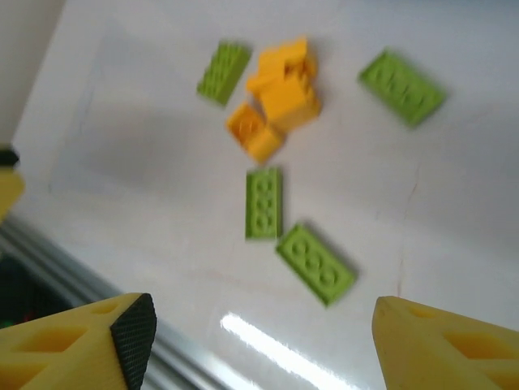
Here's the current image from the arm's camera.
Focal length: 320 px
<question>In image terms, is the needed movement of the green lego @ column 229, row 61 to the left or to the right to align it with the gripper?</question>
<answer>Right</answer>
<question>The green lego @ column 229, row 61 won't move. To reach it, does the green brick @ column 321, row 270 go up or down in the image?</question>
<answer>Up</answer>
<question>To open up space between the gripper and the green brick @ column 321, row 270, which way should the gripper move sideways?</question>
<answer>Left</answer>
